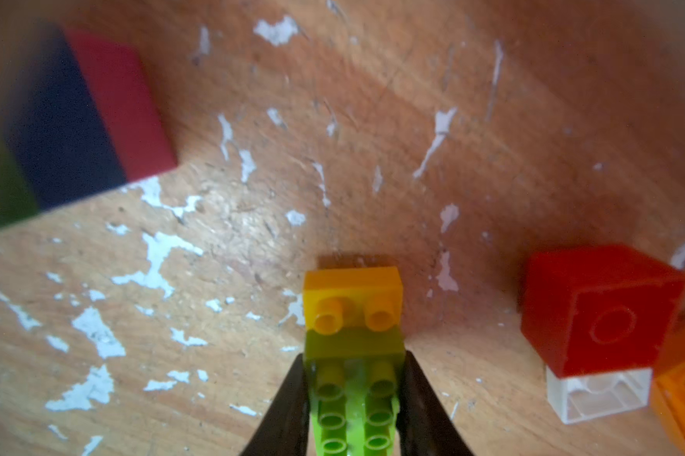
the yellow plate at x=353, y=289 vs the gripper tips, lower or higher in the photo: higher
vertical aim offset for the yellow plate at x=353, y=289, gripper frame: up by 32 mm
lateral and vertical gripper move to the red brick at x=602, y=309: right by 72 mm and up by 32 mm
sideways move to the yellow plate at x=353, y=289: left by 1 mm
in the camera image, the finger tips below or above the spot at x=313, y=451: above
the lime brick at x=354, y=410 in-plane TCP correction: left by 0 mm and down by 6 mm
